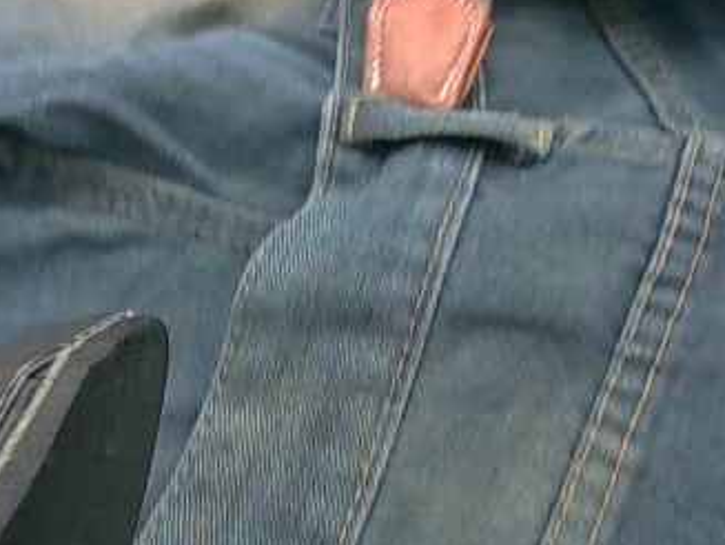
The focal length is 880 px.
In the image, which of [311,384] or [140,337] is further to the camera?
[311,384]

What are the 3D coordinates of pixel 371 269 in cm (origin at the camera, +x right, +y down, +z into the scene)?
(0.3, -0.1, 23.4)

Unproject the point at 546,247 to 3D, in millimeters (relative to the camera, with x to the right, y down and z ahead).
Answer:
(50, -7, 235)

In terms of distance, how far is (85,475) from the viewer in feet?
0.236

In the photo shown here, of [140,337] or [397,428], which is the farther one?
[397,428]

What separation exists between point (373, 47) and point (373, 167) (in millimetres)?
34

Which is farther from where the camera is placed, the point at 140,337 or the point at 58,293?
the point at 58,293

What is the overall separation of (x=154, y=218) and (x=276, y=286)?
4.0 centimetres

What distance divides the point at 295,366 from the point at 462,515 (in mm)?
57

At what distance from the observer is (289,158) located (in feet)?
0.827

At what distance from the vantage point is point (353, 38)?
0.251 metres

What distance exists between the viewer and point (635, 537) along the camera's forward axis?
0.665 ft

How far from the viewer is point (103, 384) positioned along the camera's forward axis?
0.076 metres

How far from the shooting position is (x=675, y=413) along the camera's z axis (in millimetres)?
216

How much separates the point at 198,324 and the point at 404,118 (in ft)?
0.257

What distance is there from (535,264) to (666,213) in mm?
39

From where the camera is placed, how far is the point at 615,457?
0.213 m

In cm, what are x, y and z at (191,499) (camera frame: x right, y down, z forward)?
(-4.1, 5.5, 21.3)

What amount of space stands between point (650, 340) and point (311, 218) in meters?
0.096

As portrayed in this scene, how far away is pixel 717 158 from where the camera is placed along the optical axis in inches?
9.36

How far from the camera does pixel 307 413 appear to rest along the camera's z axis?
221 mm
